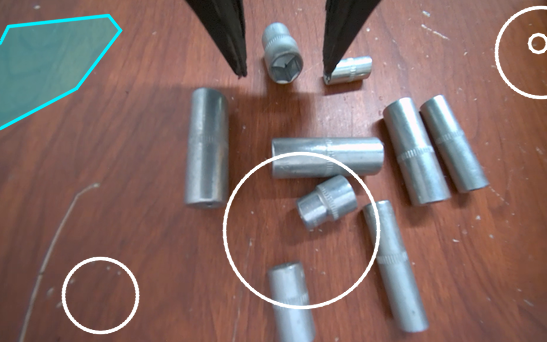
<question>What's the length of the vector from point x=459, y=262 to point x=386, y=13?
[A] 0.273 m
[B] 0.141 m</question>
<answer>B</answer>
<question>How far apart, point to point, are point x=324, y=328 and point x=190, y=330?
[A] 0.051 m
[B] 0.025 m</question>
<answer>A</answer>
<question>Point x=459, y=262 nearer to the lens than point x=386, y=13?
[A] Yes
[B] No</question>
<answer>A</answer>
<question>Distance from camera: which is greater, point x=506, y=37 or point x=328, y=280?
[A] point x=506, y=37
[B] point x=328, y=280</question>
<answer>A</answer>
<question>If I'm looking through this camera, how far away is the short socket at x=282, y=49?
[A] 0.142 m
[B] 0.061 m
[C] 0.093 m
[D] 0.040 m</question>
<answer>C</answer>
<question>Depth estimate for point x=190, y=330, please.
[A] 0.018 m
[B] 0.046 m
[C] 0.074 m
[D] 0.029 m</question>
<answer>C</answer>
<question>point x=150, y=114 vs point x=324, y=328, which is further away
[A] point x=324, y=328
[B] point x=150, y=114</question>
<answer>B</answer>
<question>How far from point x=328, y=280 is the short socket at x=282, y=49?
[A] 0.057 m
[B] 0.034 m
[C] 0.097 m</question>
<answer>C</answer>
